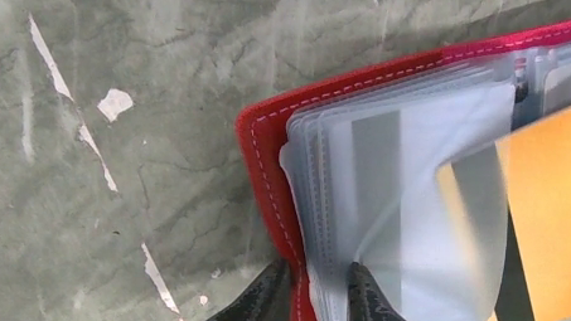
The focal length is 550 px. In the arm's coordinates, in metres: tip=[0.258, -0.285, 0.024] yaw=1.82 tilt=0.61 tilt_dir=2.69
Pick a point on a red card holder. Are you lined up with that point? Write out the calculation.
Red card holder: pixel (264, 117)
Spot straight below the gripper: (320, 273)
Error right in the image ~ -0.011 m
Error up in the image ~ 0.042 m
Image right, in the arm's axes = (cos(yaw), sin(yaw)) = (cos(1.82), sin(1.82)) = (-0.247, 0.969)
Image up, in the arm's axes = (-sin(yaw), cos(yaw)) = (-0.969, -0.247)
Move = error right * image right + error up * image up = -0.011 * (-0.247, 0.969) + 0.042 * (-0.969, -0.247) = (-0.038, -0.021) m
New position = tip + move = (0.258, -0.285) + (-0.038, -0.021) = (0.220, -0.306) m
Length of the move = sqrt((-0.038)**2 + (-0.021)**2) = 0.043 m
Lined up (within 0.02 m)? 0.043 >= 0.02, so no
